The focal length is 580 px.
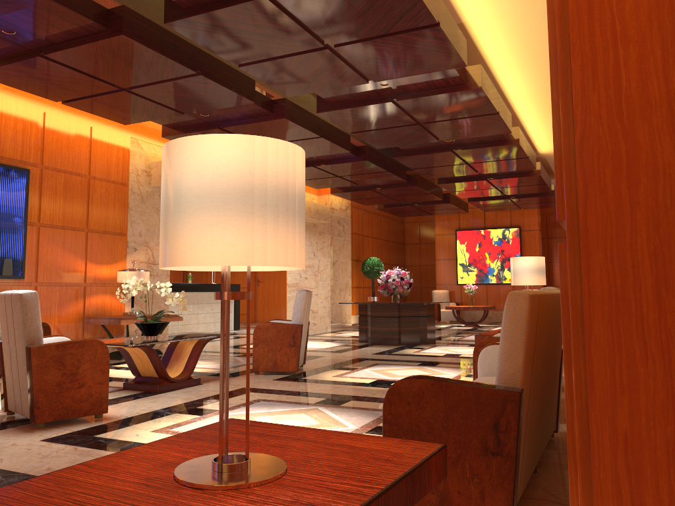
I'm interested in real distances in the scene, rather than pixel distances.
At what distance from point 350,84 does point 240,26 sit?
70.6 inches

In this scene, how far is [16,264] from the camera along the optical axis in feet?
24.7

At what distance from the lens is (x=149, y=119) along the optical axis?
793 centimetres

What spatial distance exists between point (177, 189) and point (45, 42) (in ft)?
17.7

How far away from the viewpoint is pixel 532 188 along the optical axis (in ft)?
44.0

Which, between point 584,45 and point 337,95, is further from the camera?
point 337,95

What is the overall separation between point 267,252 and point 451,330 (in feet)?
43.7

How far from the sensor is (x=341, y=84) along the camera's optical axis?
6.62 m

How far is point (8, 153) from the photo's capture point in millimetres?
7546

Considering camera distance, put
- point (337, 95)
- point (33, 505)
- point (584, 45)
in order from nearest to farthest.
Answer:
point (33, 505) → point (584, 45) → point (337, 95)

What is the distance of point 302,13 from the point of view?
494 centimetres

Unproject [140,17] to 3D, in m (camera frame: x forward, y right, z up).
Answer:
(5.53, -1.87, 2.01)

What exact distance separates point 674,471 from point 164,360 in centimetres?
571

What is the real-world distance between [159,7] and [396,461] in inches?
254

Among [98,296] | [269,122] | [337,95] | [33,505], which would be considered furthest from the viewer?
[98,296]

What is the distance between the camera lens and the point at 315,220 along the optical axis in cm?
1473

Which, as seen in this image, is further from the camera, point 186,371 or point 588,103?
point 186,371

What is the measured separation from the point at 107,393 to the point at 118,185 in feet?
17.9

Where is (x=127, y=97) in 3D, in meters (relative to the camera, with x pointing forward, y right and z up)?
(7.04, -2.53, 1.59)

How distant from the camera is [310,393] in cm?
541

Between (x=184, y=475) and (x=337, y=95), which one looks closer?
(x=184, y=475)

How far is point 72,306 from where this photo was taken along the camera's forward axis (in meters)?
8.32

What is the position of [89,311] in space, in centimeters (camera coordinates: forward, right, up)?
(858, -364, -120)
